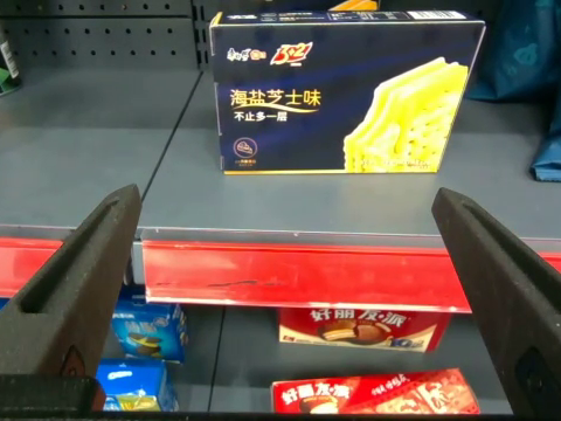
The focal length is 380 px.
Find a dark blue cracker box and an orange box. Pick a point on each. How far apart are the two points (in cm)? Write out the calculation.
Dark blue cracker box: pixel (340, 82), depth ≈ 26.1 cm
Orange box: pixel (431, 392), depth ≈ 47.2 cm
Gap across the image ≈ 35.1 cm
Depth gap = 47.2 − 26.1 = 21.1 cm
Total distance = √(gap across the image² + depth gap²) = √(35.1² + 21.1²) = 41.0 cm
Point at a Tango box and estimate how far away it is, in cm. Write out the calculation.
Pixel: (402, 331)
Edges: (280, 324), (442, 333)
Apparent size = √((442 − 280)² + (333 − 324)²) = 162 px
True size ≈ 25.5 cm
Distance = focal length × true size / apparent size = 380 × 25.5 / 162 = 59.8 cm
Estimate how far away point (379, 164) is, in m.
0.292
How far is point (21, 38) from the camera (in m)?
0.462
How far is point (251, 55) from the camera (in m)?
0.251
